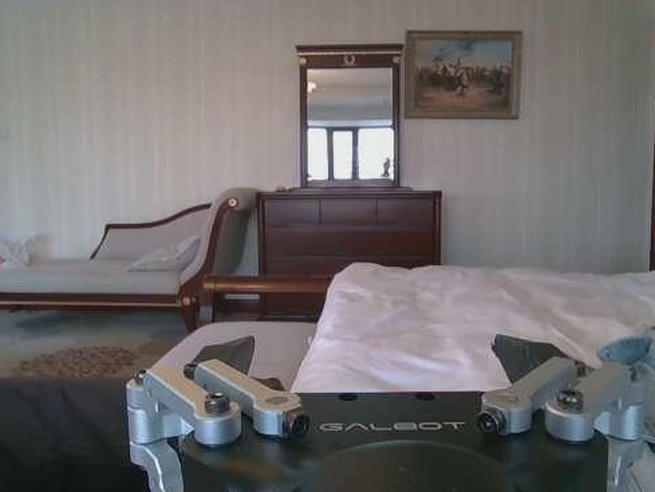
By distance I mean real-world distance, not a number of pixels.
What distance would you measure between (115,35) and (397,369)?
3.74 metres

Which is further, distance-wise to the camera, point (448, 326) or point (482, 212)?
point (482, 212)

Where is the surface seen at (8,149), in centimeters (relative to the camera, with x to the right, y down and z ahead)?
(-231.4, -70.3, 387.4)

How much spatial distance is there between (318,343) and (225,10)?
332.6cm

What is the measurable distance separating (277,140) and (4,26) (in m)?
2.13

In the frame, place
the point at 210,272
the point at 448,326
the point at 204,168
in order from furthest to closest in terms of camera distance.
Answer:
the point at 204,168 → the point at 210,272 → the point at 448,326

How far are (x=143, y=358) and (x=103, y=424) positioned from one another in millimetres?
2292

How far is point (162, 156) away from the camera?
380.6 centimetres

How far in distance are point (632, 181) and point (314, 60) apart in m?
2.39

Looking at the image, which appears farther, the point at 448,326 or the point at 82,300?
the point at 82,300

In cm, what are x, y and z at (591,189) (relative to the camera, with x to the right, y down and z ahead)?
(186.1, -39.7, 363.0)

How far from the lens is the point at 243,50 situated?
368.8cm

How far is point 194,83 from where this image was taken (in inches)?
147.08

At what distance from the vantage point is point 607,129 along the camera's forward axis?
140.80 inches

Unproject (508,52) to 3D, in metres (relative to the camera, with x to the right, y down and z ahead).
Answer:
(1.257, -1.342, 3.565)

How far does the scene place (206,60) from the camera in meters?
3.71

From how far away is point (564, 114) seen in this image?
11.774ft

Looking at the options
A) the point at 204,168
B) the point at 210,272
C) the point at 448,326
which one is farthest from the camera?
the point at 204,168

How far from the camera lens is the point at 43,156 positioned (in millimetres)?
3862

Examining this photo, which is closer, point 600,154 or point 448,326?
point 448,326

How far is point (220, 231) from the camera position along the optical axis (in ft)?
10.19

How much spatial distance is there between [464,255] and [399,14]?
5.745 ft

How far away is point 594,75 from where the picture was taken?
139.54 inches
